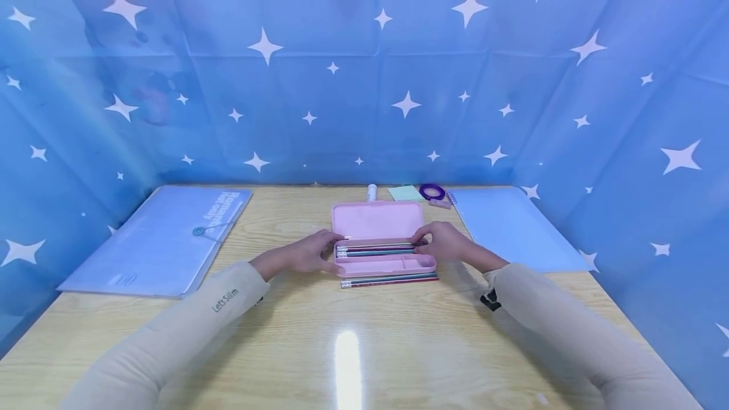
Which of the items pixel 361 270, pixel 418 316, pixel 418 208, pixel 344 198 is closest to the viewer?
pixel 418 316

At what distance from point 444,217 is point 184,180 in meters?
0.677

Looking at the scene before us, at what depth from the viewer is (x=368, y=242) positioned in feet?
1.868

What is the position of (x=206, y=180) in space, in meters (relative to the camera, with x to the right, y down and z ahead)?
(-0.396, -0.072, 0.706)

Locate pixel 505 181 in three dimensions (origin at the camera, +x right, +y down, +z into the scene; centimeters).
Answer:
(41.4, -7.2, 74.9)

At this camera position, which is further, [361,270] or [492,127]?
[492,127]

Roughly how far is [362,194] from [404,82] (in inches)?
11.82

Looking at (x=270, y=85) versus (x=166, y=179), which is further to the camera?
(x=166, y=179)

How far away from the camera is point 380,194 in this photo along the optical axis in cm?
71.5

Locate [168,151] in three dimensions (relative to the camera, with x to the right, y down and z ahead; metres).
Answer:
(-0.455, -0.144, 0.649)

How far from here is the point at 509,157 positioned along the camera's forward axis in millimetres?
700

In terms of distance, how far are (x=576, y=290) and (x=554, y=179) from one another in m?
0.304

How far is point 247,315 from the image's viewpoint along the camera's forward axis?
17.99 inches

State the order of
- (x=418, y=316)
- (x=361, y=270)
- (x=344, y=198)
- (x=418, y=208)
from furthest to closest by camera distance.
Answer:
1. (x=344, y=198)
2. (x=418, y=208)
3. (x=361, y=270)
4. (x=418, y=316)

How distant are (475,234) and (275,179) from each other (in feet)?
1.691

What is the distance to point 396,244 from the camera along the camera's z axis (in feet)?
1.891

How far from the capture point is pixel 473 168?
721 mm

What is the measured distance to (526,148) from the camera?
0.678 metres

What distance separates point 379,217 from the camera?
23.28 inches

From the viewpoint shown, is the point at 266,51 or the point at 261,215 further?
the point at 261,215

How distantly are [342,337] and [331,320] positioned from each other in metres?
0.037

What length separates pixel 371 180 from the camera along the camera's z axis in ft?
2.395

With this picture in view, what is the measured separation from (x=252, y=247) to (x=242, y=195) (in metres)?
0.189
